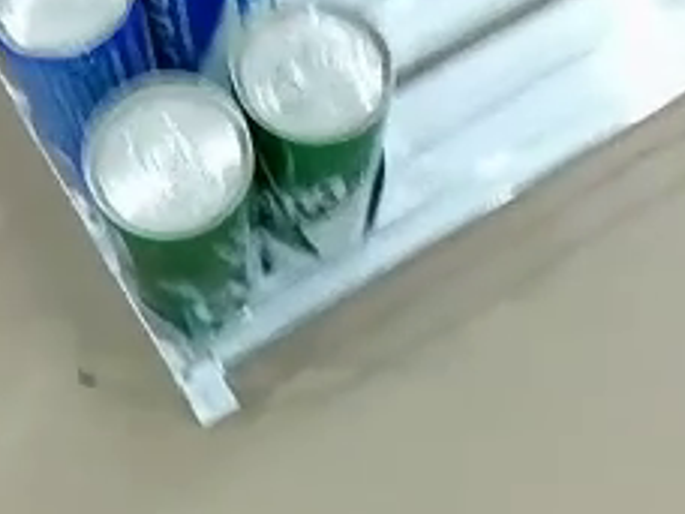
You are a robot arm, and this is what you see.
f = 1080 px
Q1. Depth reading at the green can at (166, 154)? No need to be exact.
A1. Looks like 13 inches.

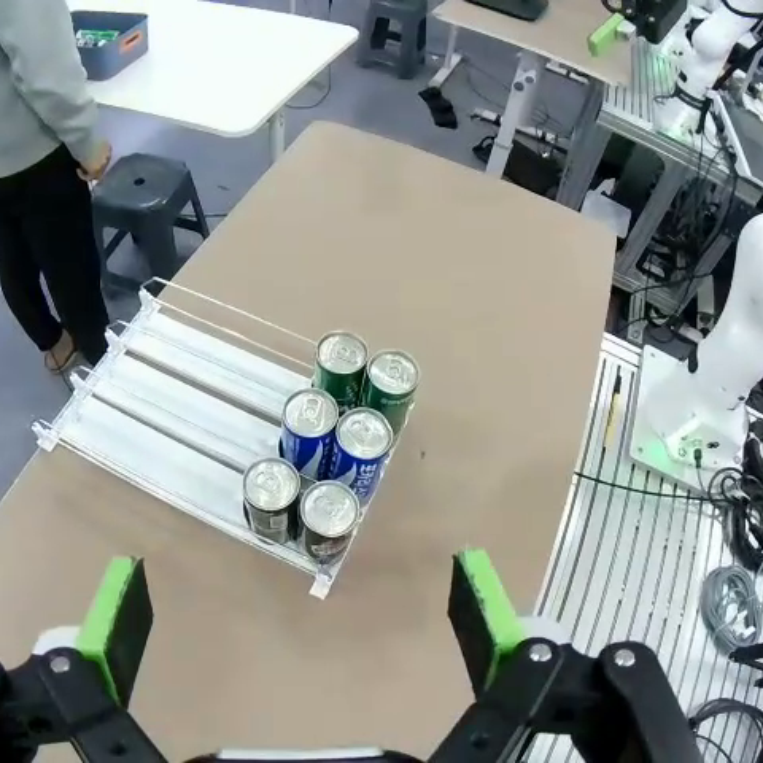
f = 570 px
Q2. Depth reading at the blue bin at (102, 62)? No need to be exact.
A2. Looks like 42 inches.

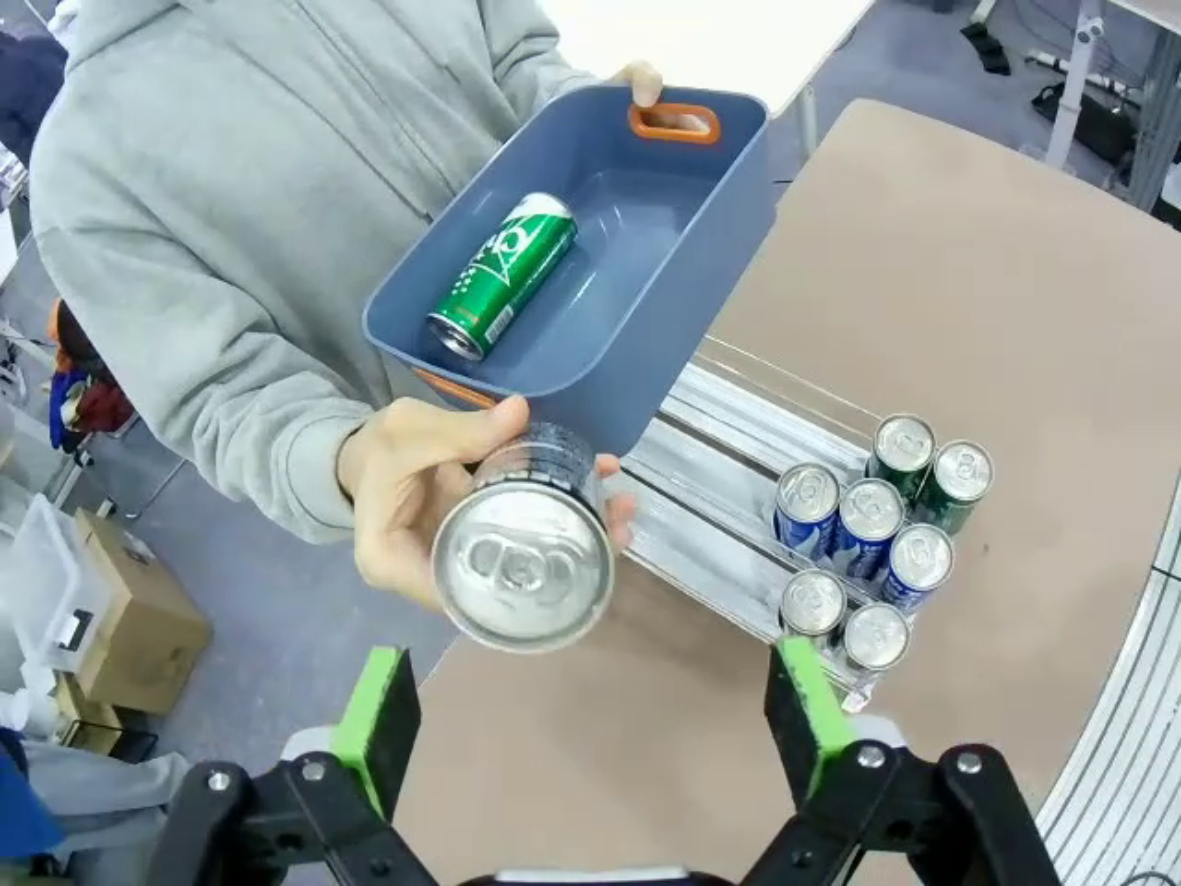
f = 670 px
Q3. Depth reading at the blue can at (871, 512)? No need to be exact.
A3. Looks like 19 inches.

